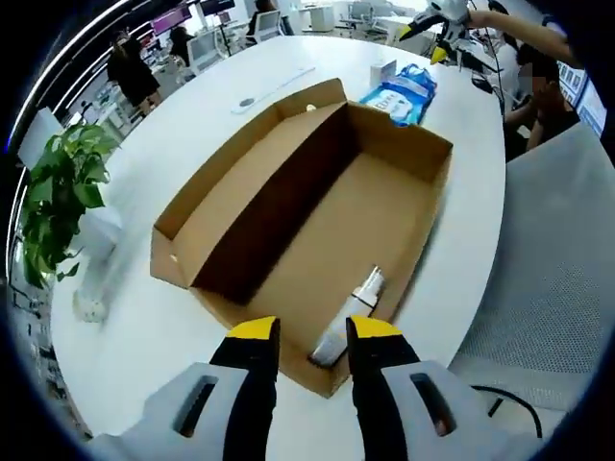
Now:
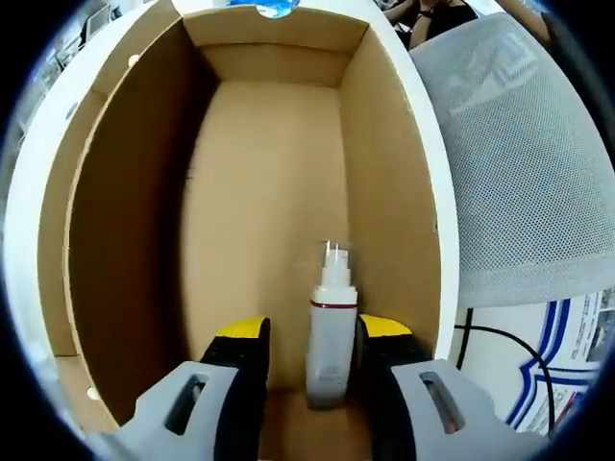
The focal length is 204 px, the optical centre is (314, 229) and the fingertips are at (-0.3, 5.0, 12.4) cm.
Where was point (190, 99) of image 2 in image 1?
[339, 155]
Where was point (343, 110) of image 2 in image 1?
[427, 199]
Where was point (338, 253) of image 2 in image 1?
[378, 275]
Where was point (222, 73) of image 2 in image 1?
[363, 147]
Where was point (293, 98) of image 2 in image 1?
[399, 181]
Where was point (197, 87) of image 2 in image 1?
[345, 149]
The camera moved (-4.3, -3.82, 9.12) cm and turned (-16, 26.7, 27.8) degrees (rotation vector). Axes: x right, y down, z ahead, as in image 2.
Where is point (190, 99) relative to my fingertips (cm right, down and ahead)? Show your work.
Match in image 1: (339, 155)
Lens distortion: too large to triangulate
Depth ~ 13.2 cm
Right of the camera ~ -11.3 cm
Down from the camera ~ -11.9 cm
Offset = (right, down, depth) - fingertips = (-11.3, -11.9, 13.2) - (-0.3, 5.0, 12.4) = (-11.0, -16.9, 0.8) cm
Would closing now pinch that exact spot? no
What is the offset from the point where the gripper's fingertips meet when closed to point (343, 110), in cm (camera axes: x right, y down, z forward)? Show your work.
Match in image 1: (427, 199)
Lens distortion: too large to triangulate
Depth ~ 16.3 cm
Right of the camera ~ 2.7 cm
Down from the camera ~ -10.9 cm
Offset = (right, down, depth) - fingertips = (2.7, -10.9, 16.3) - (-0.3, 5.0, 12.4) = (3.0, -15.9, 3.9) cm
Would closing now pinch that exact spot? no
